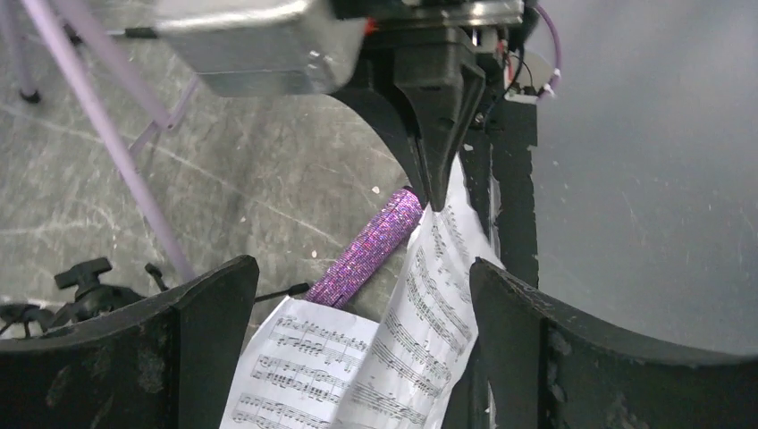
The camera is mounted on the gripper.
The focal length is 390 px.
1. If you slide a card upward over the picture from the bottom, which of the page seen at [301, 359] or the purple glitter microphone disappears later?
(A) the purple glitter microphone (B) the page
A
2. In the camera image, which side of the page, right or left, is the one nearer the gripper?
(A) right (B) left
A
